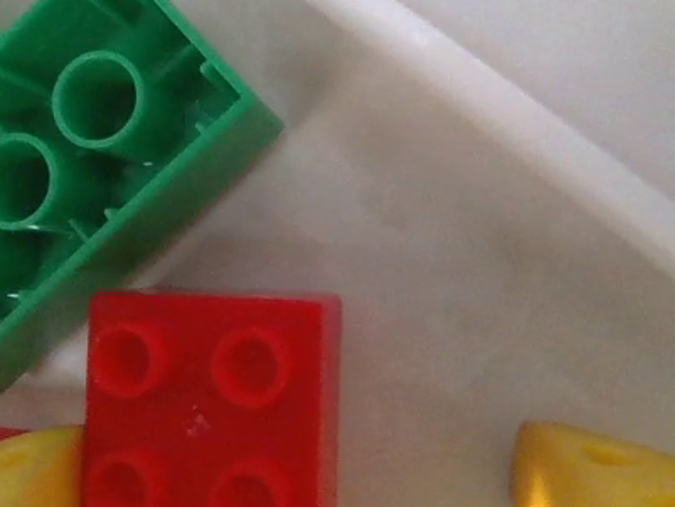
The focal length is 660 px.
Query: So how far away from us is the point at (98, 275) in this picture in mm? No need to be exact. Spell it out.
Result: Ninety-two millimetres.
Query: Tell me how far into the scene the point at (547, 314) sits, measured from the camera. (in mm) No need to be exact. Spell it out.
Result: Ninety-eight millimetres.
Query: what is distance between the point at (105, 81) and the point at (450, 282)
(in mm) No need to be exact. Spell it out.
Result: Fifty-seven millimetres.
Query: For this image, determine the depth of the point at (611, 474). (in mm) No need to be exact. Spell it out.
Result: Seventy-eight millimetres.
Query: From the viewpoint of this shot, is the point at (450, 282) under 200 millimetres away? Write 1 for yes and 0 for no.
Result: 1
